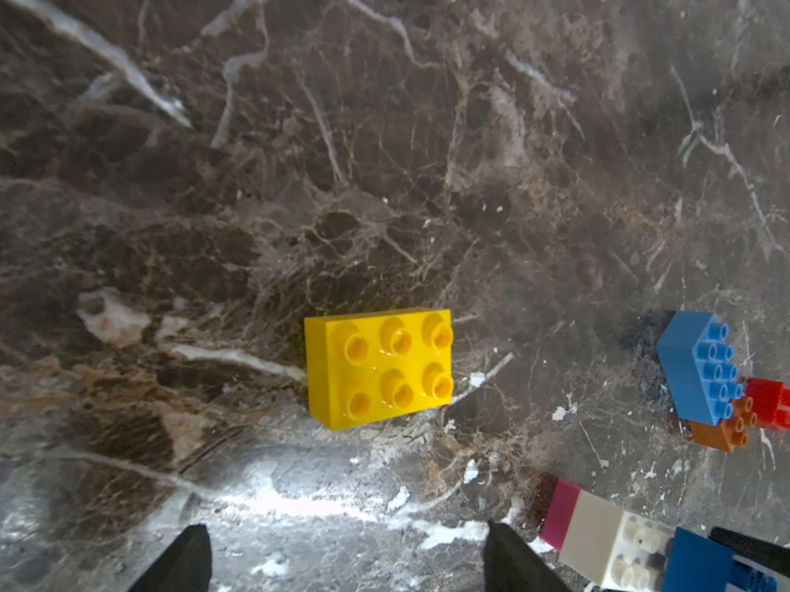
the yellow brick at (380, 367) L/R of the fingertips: right
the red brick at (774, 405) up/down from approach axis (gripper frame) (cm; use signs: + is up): -8.6
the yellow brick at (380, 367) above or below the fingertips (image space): above
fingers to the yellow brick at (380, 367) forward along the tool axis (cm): 3.9
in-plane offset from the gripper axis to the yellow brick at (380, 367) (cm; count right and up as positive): (1.1, 2.6)
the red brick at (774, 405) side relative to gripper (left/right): right
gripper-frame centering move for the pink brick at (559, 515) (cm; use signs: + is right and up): (10.7, -7.2)
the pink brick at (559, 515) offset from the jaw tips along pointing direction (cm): 6.6
